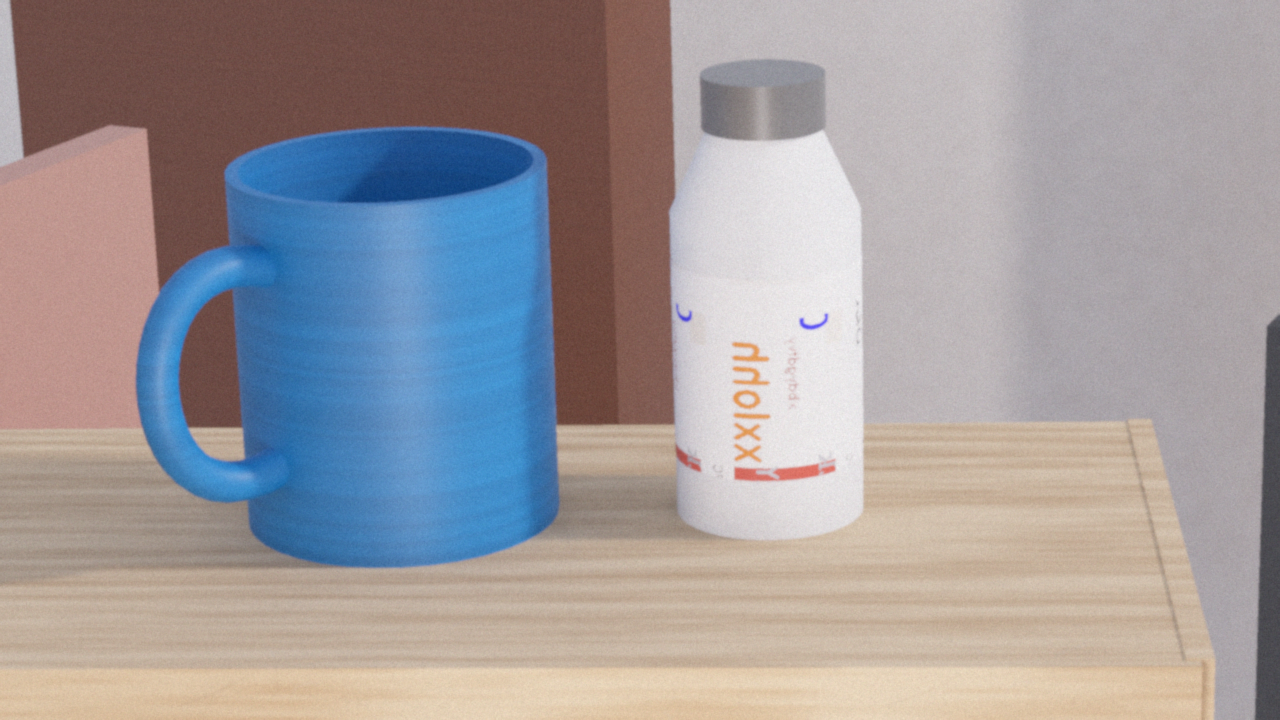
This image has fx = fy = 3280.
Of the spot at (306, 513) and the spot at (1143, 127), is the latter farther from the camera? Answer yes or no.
Yes
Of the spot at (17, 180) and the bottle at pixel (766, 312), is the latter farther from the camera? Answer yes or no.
No
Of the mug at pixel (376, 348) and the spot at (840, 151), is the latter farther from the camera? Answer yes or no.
Yes
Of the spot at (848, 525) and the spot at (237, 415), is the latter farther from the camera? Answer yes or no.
Yes
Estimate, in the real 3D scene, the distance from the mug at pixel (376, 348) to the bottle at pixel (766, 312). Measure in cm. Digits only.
9.2
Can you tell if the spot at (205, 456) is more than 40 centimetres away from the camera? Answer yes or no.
Yes
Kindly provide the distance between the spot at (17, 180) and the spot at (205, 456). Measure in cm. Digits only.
65.9
